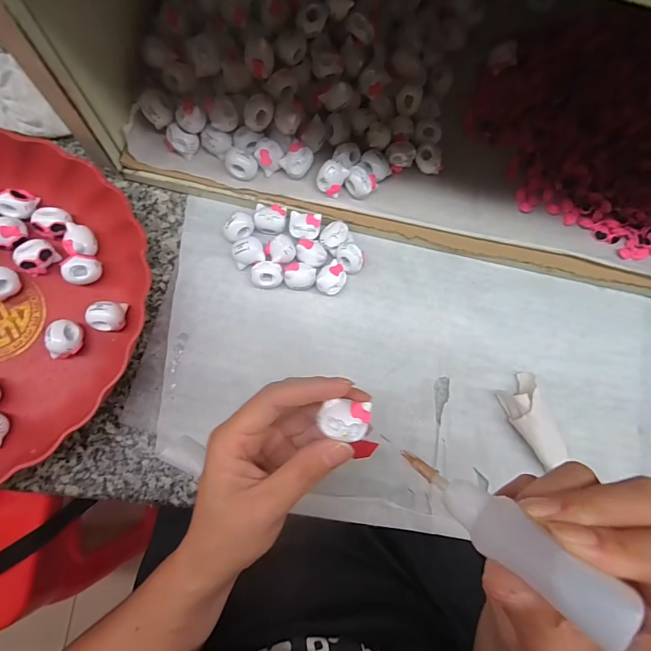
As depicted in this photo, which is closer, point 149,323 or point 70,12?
point 70,12

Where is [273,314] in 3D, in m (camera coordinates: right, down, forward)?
(-0.042, -0.009, 0.312)

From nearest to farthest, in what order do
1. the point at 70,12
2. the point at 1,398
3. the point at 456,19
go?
1. the point at 70,12
2. the point at 1,398
3. the point at 456,19

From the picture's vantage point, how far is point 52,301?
30.1 centimetres

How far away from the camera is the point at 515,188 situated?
1.140 feet

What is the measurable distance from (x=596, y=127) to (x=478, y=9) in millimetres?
158

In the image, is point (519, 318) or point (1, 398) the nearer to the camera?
point (1, 398)

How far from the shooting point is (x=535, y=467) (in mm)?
307

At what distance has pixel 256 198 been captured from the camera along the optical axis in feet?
1.06

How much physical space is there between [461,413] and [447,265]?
0.13m

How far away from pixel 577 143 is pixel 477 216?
12.2cm

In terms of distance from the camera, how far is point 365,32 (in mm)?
313

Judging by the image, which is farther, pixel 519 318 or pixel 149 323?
pixel 519 318

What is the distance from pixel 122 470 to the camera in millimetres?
282

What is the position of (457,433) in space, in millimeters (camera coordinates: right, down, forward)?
(106, 87, 311)

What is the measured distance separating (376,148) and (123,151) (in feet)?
0.67

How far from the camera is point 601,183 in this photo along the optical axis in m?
0.34

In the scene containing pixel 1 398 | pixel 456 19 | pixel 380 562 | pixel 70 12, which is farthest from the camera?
pixel 456 19

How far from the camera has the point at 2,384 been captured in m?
0.28

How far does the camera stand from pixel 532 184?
34.7cm

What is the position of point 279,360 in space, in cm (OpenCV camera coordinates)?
(-3.7, 2.8, 30.7)

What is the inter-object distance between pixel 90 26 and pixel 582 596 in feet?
1.22

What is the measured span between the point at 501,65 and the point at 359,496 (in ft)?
1.35
